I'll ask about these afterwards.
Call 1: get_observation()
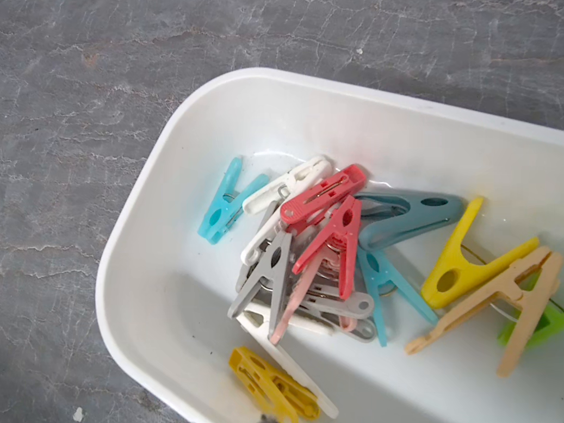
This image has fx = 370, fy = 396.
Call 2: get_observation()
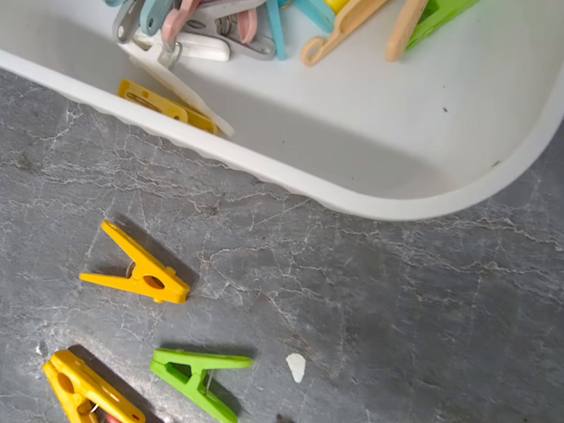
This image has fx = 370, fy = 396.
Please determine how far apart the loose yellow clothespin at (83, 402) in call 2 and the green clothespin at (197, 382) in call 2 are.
58 mm
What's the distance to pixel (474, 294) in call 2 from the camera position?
180 mm
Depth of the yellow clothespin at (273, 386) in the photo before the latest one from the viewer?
190 mm
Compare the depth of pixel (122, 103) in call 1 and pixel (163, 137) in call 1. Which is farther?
pixel (122, 103) in call 1
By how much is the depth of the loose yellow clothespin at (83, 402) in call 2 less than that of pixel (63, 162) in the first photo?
145 mm
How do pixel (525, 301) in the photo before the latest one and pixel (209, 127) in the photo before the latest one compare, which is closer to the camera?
pixel (525, 301) in the photo before the latest one
